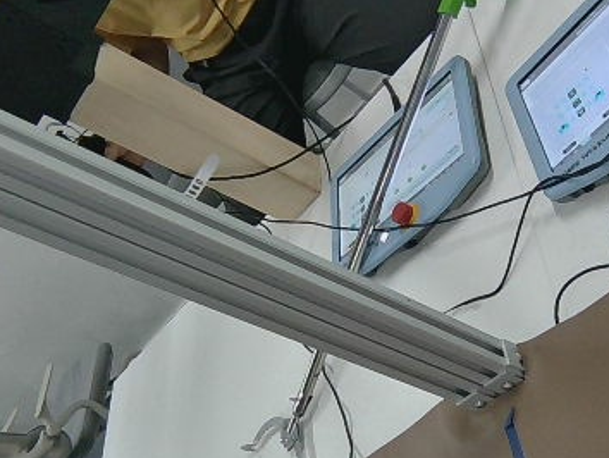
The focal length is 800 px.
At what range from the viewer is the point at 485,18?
1114 mm

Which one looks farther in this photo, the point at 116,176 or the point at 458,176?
the point at 458,176

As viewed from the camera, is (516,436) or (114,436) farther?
(114,436)

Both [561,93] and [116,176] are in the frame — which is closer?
[116,176]

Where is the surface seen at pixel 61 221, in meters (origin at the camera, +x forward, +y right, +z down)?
(0.489, -0.144, -0.004)

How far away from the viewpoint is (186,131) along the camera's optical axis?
1250mm

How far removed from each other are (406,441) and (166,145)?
699 mm

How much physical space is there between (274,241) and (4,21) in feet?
2.42

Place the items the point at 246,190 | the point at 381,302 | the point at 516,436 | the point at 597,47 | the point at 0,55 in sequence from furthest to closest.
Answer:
1. the point at 246,190
2. the point at 0,55
3. the point at 597,47
4. the point at 516,436
5. the point at 381,302

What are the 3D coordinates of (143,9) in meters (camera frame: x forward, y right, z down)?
(1.638, -0.312, -0.427)

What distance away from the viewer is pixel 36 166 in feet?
1.51

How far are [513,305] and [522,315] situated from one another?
21mm

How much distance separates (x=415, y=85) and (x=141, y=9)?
79.4cm

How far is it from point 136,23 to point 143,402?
0.76 metres

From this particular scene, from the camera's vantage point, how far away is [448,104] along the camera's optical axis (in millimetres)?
1050

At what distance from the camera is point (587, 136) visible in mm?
800

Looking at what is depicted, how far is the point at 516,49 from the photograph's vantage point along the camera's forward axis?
40.25 inches

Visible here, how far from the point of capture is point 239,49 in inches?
64.23

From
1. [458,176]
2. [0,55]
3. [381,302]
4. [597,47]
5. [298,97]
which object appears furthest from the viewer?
[298,97]

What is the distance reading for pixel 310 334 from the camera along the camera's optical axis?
57.8 cm

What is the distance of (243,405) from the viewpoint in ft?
4.15

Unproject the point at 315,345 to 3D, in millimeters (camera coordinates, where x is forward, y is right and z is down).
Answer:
(586, 8, 86)

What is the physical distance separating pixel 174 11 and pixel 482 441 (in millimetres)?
1209
